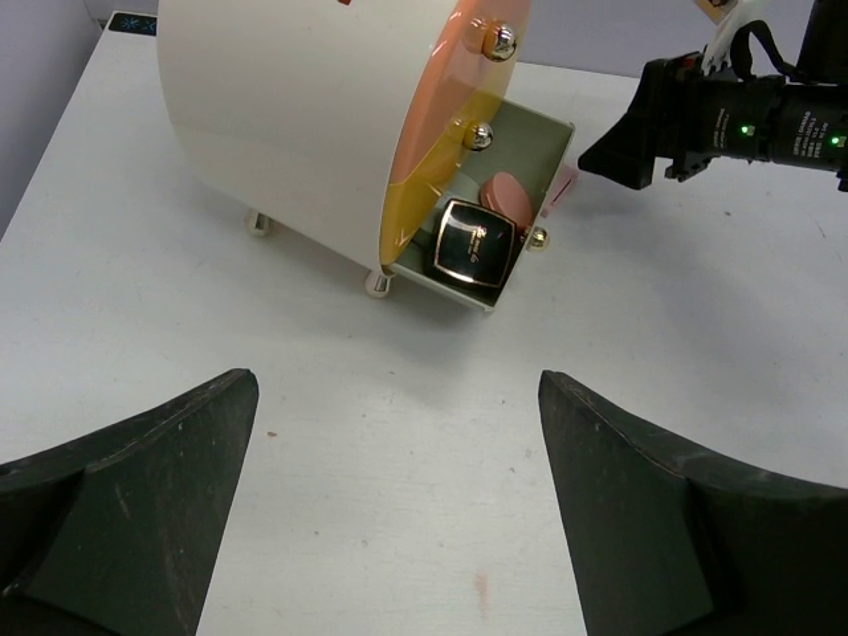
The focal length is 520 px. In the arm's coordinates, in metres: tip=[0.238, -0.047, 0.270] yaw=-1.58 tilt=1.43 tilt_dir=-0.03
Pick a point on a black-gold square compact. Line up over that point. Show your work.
Black-gold square compact: pixel (472, 248)
Going straight down, the gripper lands at: (349, 530)
Error right in the picture ≈ 0.079 m
Error up in the picture ≈ 0.202 m
Picture right, in the arm's axes = (cos(yaw), sin(yaw)) = (cos(-1.58), sin(-1.58)) = (-0.009, -1.000)
Picture up, in the arm's axes = (-sin(yaw), cos(yaw)) = (1.000, -0.009)
Move = error right × picture right + error up × picture up = 0.079 × (-0.009, -1.000) + 0.202 × (1.000, -0.009) = (0.201, -0.081) m
Target = tip + move = (0.238, -0.047) + (0.201, -0.081) = (0.439, -0.128) m
Length of the move = √(0.201² + (-0.081)²) = 0.217 m
Lined up already (within 0.02 m)? 0.217 ≥ 0.02, so no
